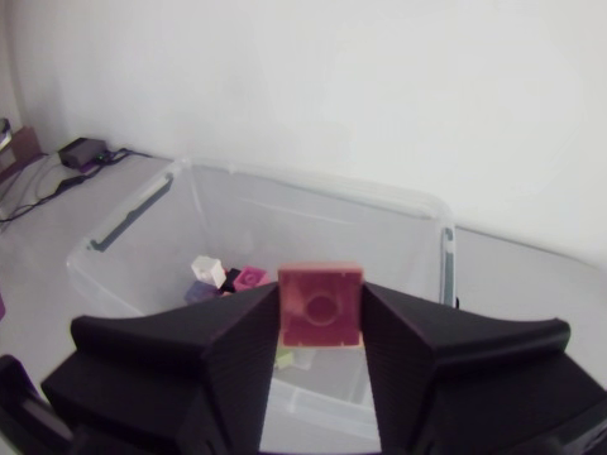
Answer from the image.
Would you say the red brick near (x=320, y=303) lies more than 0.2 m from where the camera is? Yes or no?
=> No
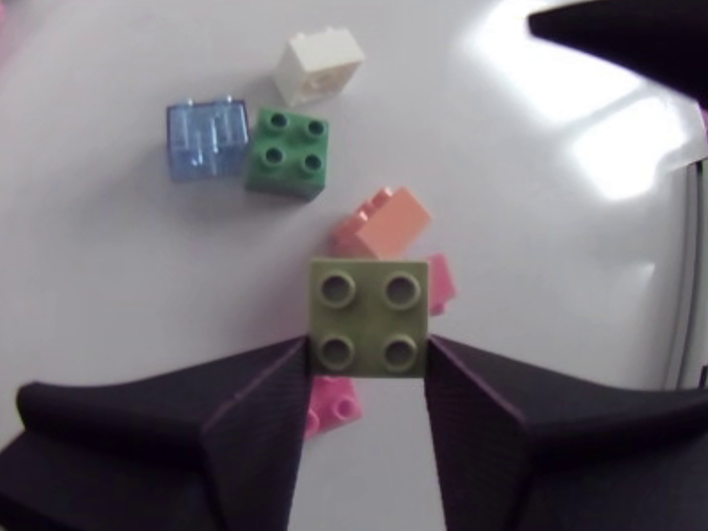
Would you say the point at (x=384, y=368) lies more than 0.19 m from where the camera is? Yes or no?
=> No
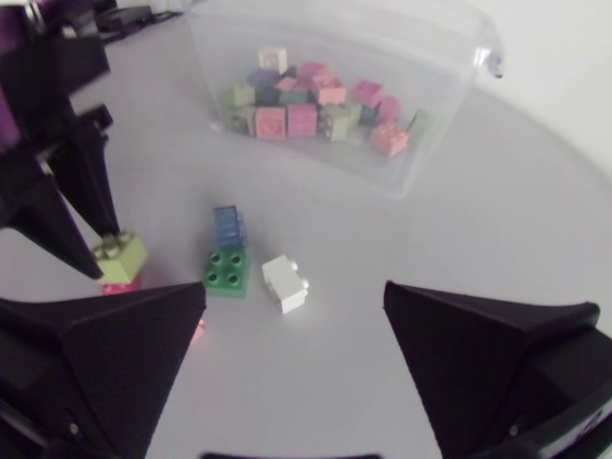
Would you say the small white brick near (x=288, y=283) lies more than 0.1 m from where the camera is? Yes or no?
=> Yes
